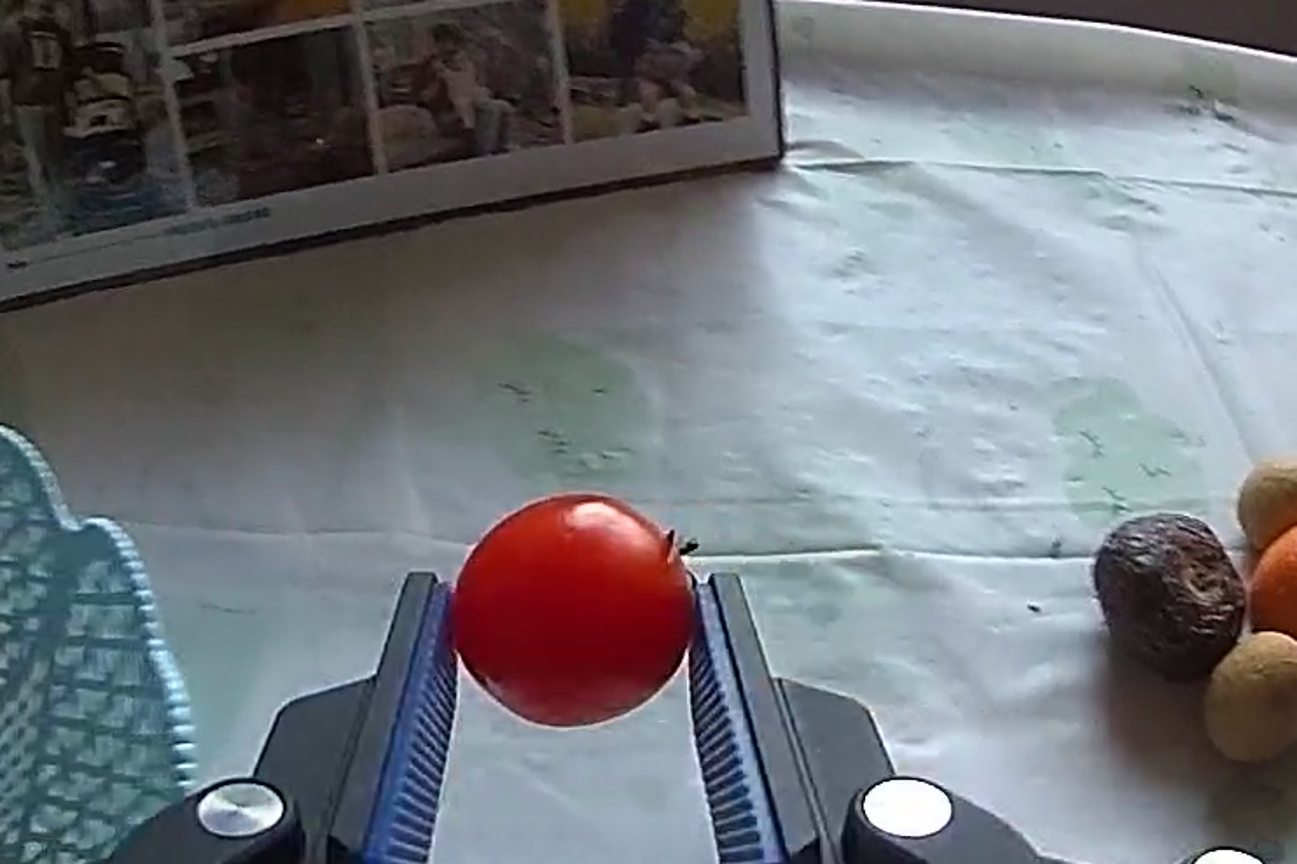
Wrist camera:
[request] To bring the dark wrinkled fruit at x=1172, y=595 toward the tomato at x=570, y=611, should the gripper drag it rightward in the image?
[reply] No
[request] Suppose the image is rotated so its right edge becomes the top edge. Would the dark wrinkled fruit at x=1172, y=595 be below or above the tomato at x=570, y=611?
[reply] Above
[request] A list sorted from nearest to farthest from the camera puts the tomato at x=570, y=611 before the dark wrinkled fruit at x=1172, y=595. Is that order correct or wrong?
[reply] Correct
